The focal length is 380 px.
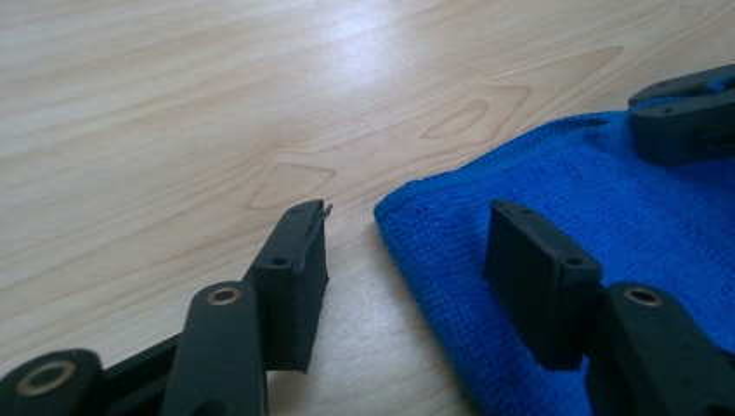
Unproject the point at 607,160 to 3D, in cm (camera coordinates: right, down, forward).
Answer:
(8.5, -1.7, 13.2)

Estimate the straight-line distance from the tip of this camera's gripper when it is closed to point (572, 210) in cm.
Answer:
5.4

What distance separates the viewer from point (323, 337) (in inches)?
4.03

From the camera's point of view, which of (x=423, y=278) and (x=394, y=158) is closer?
(x=423, y=278)

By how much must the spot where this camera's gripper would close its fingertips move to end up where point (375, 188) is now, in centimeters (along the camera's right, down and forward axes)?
(-0.7, -1.4, 1.6)

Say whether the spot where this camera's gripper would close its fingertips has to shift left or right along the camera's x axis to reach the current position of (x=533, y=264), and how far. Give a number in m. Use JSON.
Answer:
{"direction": "right", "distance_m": 0.023}

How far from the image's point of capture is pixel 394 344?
10.4 cm

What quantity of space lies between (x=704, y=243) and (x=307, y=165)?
125 mm

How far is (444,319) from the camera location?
0.297 ft

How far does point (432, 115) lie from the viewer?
15.1cm

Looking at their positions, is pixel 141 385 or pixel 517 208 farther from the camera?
pixel 517 208

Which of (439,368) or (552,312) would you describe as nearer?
(552,312)

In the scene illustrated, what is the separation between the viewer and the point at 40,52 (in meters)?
0.143

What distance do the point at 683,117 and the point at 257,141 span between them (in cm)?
14.4

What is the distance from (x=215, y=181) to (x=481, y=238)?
0.279 feet

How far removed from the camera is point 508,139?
149 mm

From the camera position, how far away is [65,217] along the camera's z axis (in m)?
0.111

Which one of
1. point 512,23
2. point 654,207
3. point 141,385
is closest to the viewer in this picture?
point 141,385

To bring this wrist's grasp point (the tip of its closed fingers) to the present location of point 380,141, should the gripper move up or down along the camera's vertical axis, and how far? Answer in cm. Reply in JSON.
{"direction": "up", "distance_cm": 3.2}

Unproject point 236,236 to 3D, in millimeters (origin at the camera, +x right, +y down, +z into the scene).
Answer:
(-40, 9, 114)

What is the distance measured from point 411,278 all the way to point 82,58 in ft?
0.494

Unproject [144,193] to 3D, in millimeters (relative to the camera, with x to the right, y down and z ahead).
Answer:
(-70, -5, 118)

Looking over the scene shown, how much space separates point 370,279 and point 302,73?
92mm

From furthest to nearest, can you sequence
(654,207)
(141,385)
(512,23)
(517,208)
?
(512,23) > (654,207) > (517,208) > (141,385)

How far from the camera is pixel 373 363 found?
100mm

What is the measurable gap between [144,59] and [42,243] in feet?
0.264

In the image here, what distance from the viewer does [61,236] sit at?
0.353 ft
